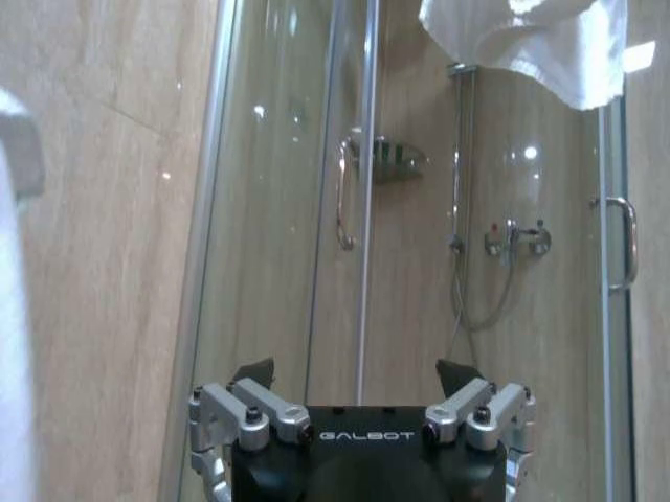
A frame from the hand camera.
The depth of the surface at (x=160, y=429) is 748mm.
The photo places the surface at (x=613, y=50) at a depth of 507mm.
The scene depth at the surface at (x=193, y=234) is 799mm.
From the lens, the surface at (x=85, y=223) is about 642mm away.
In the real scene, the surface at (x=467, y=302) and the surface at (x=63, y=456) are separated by 1157mm, point to point.
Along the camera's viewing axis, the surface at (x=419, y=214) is 1396mm out.
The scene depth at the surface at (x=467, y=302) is 1229mm.
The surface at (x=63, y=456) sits 614mm from the camera.
